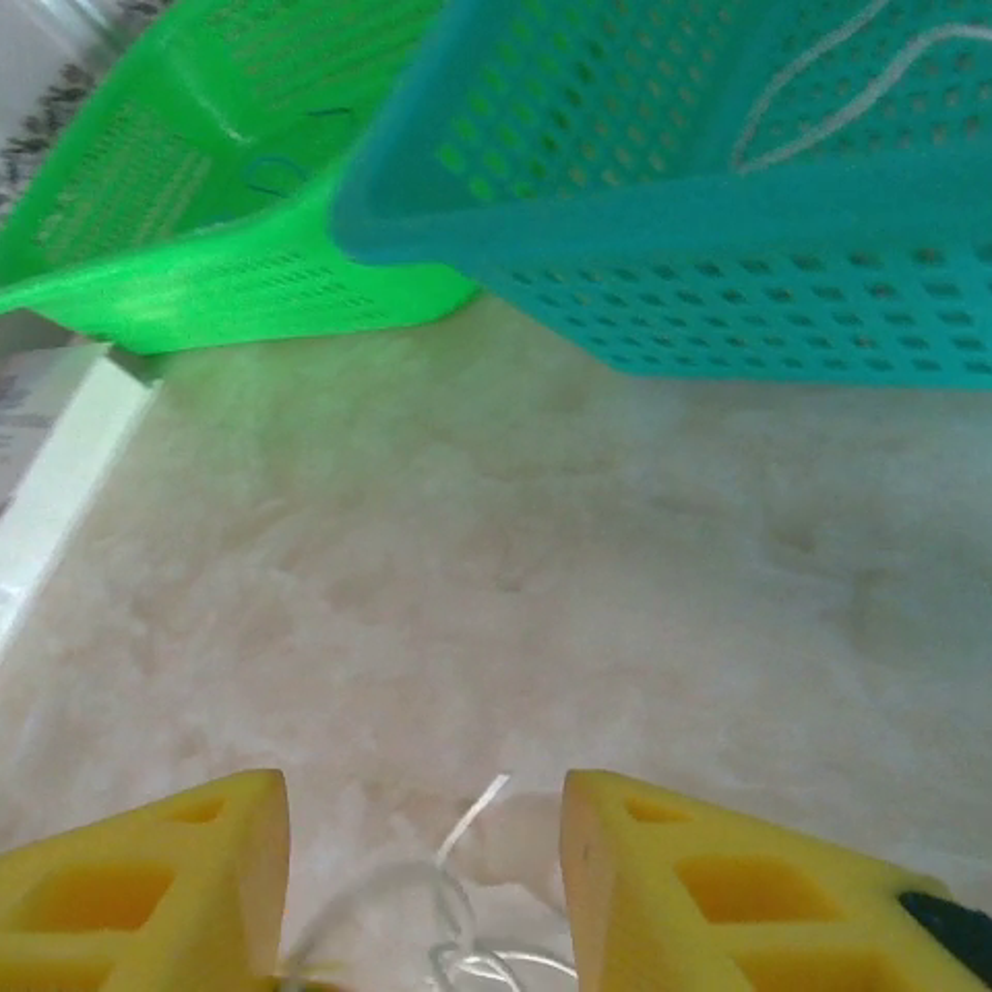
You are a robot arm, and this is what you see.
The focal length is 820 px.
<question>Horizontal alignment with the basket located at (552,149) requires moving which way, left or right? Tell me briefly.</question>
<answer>Right, as far as I can tell.</answer>
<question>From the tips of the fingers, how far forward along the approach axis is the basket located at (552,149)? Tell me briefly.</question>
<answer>Approximately 212 mm.</answer>
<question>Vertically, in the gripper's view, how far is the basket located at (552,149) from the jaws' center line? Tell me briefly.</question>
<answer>Shift 62 mm up to line up.</answer>
